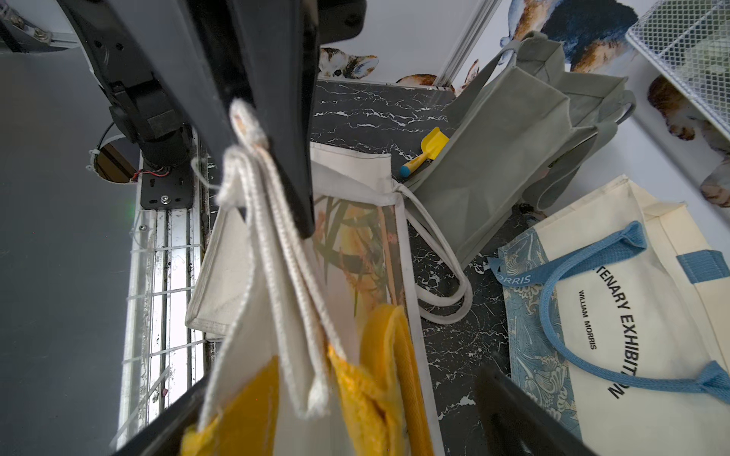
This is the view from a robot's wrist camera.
distance from camera to the surface at (x=637, y=155)? In m, please. Number only.

0.463

What's the depth of the surface at (x=136, y=190) in this frame? In m, please. Number only.

0.413

The surface at (x=470, y=347) or the surface at (x=617, y=215), farther from camera?

surface at (x=470, y=347)

What's the camera's distance to the surface at (x=376, y=120)? In m, please. Number only.

0.644

What is the distance between the camera and the surface at (x=626, y=279)? In m, please. Number only.

0.321

What distance separates the surface at (x=181, y=413) from the camera? In m, please. Number only.

0.060

